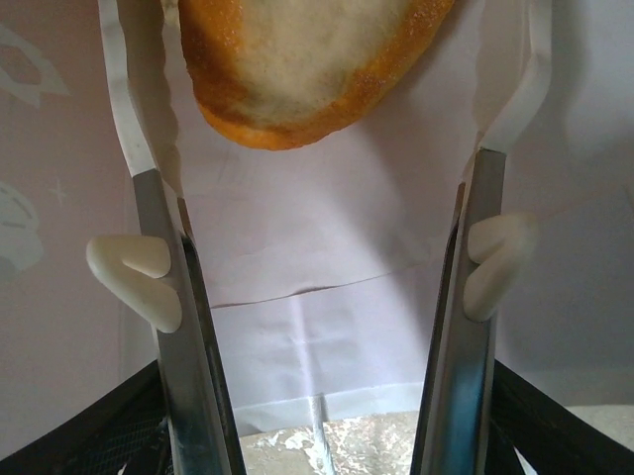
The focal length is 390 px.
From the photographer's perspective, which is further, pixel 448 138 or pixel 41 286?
pixel 41 286

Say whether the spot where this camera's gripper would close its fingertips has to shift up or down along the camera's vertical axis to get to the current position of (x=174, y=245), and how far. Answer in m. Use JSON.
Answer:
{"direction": "up", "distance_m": 0.030}

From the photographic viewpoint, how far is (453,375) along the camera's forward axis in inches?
2.88

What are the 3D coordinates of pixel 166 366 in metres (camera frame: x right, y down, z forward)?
(-0.030, 0.027, 0.078)

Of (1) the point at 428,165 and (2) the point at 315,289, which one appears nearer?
(1) the point at 428,165

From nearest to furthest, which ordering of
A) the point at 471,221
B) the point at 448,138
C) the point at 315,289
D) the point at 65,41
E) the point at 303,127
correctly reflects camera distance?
the point at 471,221, the point at 303,127, the point at 448,138, the point at 315,289, the point at 65,41

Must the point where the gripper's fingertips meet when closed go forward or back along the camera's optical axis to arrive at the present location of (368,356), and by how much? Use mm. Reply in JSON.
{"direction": "forward", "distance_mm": 84}

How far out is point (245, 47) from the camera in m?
0.120

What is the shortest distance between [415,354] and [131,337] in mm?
171

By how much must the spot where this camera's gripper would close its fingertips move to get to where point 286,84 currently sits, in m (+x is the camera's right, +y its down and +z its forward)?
(-0.011, -0.081, 0.029)

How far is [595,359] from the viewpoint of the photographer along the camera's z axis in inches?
5.70

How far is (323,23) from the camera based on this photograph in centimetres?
11.9

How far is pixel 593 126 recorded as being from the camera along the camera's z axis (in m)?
0.145

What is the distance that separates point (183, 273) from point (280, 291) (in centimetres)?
11.1

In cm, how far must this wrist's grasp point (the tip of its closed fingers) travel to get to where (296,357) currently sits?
10.2

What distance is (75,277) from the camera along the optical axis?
233mm

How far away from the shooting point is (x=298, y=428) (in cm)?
19.3

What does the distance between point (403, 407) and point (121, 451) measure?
0.131 m

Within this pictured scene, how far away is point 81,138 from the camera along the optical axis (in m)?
0.228

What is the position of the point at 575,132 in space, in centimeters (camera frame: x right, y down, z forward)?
(9.9, -4.0, 14.7)

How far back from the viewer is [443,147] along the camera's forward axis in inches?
6.53

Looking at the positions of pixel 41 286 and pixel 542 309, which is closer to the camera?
pixel 542 309

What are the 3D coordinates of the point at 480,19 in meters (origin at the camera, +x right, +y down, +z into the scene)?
(0.067, -0.088, 0.157)

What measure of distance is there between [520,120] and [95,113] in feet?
0.749

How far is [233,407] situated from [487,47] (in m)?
0.211

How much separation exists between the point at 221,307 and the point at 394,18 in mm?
160

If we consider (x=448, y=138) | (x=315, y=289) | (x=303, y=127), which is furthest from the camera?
(x=315, y=289)
